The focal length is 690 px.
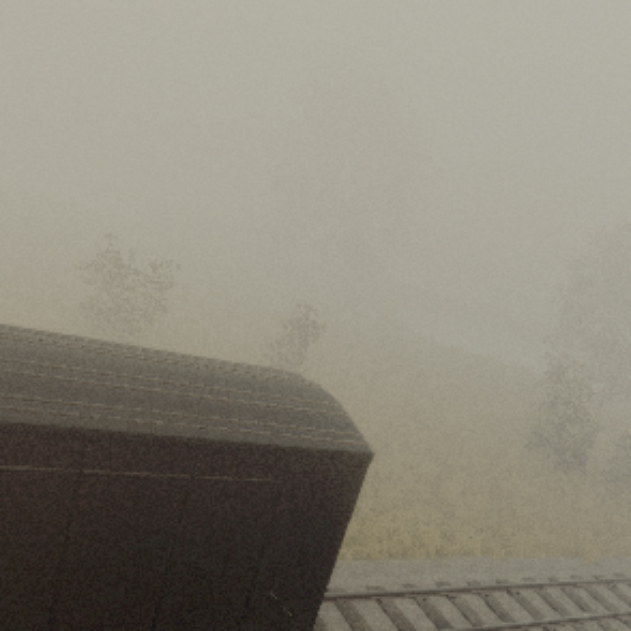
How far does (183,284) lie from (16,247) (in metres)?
8.16

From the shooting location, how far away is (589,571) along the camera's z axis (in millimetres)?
19241

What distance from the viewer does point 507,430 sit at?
32.8 m

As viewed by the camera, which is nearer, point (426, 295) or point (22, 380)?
point (22, 380)

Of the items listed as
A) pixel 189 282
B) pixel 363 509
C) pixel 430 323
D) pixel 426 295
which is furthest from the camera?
pixel 426 295

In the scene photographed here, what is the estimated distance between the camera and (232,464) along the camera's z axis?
958 centimetres

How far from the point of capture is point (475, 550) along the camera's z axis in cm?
1921

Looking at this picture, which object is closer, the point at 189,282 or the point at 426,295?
the point at 189,282

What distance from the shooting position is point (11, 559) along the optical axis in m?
8.78

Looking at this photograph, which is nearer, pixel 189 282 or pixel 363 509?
pixel 363 509

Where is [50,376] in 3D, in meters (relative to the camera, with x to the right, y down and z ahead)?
(-3.19, 0.86, 9.33)

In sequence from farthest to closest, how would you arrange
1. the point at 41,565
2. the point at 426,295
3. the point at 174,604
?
the point at 426,295 → the point at 174,604 → the point at 41,565

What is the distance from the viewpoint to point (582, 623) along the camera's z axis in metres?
15.9

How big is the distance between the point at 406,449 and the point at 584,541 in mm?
7881

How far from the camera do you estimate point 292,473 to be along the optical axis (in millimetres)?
10011

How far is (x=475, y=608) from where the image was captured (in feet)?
51.0

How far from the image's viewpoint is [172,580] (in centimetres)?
975

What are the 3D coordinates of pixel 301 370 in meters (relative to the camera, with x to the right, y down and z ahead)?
(-0.49, 2.53, 30.80)

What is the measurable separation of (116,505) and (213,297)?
3380cm
